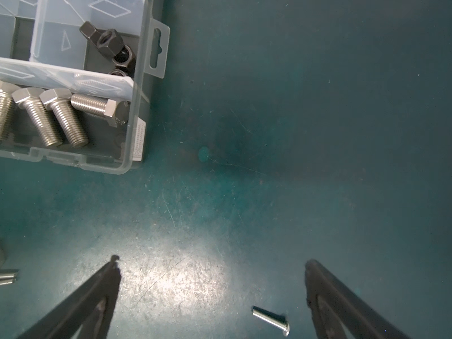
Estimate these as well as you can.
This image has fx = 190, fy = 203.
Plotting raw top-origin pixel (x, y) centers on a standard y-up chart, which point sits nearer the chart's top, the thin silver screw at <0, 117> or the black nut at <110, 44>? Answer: the thin silver screw
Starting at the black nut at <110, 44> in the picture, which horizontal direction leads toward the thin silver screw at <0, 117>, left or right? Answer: left
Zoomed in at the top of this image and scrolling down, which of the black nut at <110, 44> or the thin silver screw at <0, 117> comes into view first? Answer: the black nut
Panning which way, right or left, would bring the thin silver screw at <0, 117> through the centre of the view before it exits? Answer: left
